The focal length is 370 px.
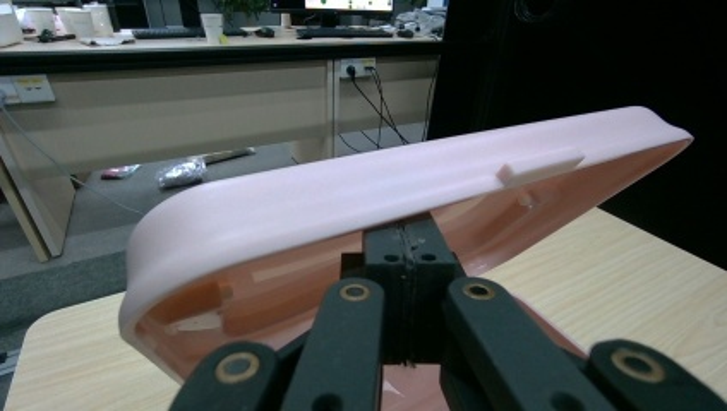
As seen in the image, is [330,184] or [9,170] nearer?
[330,184]

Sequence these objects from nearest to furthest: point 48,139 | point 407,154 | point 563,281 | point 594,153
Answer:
point 407,154, point 594,153, point 563,281, point 48,139

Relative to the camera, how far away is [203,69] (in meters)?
1.264

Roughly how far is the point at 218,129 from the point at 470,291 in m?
1.471

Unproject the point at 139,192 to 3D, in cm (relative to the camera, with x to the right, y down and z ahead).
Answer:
(-106.3, -6.1, 175.8)

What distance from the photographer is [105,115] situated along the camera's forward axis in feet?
3.964

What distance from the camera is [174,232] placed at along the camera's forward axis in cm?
8.3

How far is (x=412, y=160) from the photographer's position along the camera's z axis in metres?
0.108

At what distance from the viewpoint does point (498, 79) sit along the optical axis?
1.281 meters

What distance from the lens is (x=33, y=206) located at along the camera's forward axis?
1.244 metres

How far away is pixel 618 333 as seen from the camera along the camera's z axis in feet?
1.301

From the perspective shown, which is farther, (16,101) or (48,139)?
(48,139)

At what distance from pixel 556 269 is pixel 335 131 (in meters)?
1.241

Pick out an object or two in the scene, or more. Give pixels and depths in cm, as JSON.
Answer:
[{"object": "lid", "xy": [343, 197], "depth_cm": 9.3}]

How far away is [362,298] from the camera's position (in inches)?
2.71

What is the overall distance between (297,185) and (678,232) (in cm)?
114.5

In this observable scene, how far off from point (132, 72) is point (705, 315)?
146.6 centimetres

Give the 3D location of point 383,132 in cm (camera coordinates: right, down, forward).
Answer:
(10.4, -37.5, 191.1)
